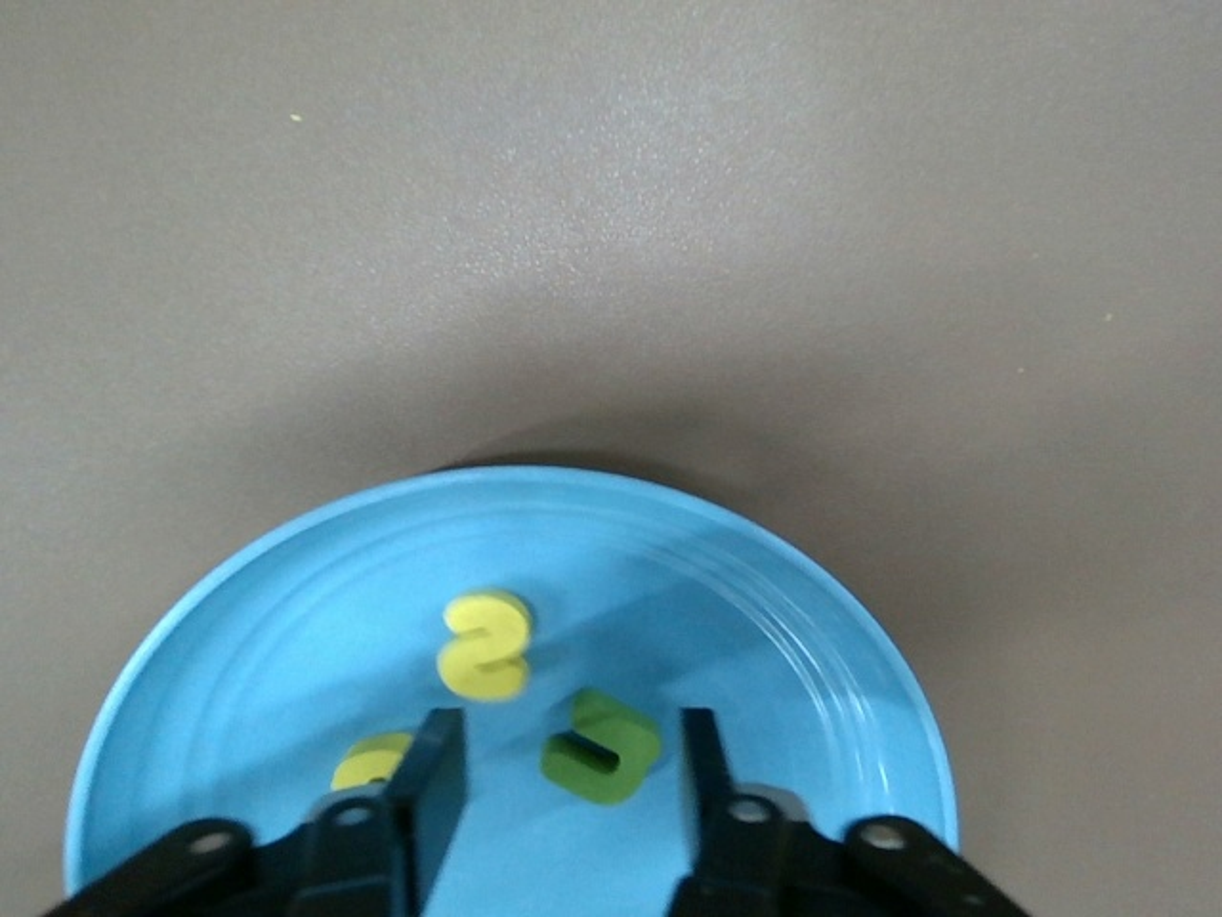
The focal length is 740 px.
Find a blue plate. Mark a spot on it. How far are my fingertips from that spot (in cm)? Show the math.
Where the fingertips would meet: pixel (570, 746), depth ≈ 16.4 cm
Blue plate: pixel (802, 612), depth ≈ 16.5 cm
Ahead = object depth − fingertip depth = 16.5 − 16.4 = 0.1 cm
Right of the fingertips ≈ 5.2 cm
Down from the fingertips ≈ -3.0 cm
Straight-line distance = √(ahead² + right² + down²) = √(0.1² + 5.2² + (-3.0)²) = 6.0 cm
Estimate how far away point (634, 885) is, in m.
0.187
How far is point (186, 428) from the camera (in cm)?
16.8
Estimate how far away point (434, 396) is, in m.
0.169
